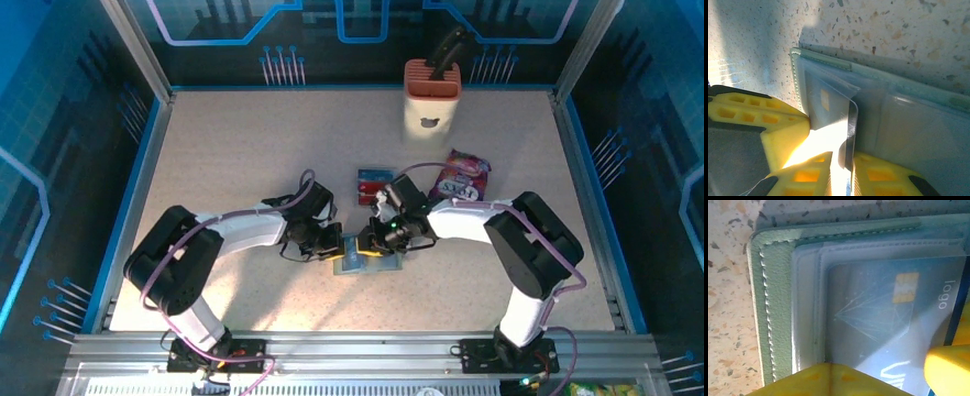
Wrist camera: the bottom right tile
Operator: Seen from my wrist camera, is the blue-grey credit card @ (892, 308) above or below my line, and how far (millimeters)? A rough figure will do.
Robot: up: 25 mm
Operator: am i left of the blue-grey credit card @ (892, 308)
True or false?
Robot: true
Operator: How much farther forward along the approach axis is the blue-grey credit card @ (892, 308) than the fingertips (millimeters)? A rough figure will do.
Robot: ~9 mm
